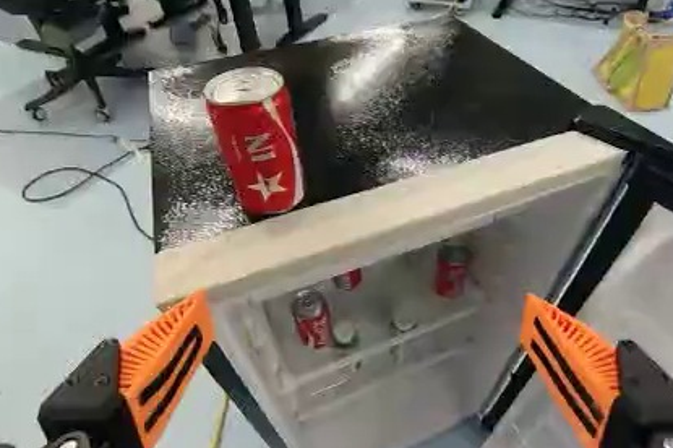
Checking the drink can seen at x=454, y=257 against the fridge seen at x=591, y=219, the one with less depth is the fridge.
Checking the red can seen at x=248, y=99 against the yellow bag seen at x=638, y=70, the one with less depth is the red can.
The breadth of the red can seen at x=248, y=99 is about 5.6 centimetres.
